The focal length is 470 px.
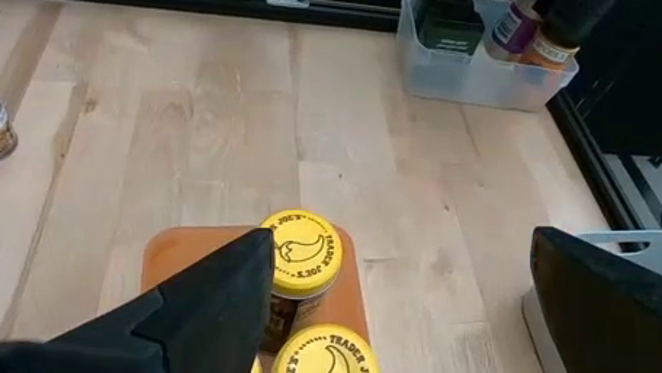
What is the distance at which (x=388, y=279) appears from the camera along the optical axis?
0.37m

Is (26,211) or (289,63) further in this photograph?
(289,63)

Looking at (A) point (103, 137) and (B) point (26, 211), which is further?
(A) point (103, 137)

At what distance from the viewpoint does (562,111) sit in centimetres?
51.1

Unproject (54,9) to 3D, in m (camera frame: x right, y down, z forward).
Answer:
(-0.284, -0.182, 0.491)

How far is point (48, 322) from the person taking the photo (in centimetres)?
31.3

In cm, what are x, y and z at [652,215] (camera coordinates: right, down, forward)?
(117.0, 10.6, 164.0)

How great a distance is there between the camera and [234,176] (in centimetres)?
40.6

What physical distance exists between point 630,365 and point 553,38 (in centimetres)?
45.2

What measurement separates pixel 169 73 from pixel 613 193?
0.45 m

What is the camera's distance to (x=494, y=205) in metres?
0.43

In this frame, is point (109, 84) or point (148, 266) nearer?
point (148, 266)

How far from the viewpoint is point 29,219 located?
0.35 m

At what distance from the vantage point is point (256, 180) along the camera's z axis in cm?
40.6

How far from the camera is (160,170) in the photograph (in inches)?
15.58

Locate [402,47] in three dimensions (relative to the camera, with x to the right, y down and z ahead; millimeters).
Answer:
(80, -154, 512)

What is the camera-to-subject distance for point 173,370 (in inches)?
2.53

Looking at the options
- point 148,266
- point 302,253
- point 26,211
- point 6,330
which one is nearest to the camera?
point 302,253

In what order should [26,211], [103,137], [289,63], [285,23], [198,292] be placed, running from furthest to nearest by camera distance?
[285,23]
[289,63]
[103,137]
[26,211]
[198,292]

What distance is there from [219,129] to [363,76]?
0.567ft

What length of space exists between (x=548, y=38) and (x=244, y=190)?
0.33 metres

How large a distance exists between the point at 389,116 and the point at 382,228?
0.14 meters

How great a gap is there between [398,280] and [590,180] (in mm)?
249
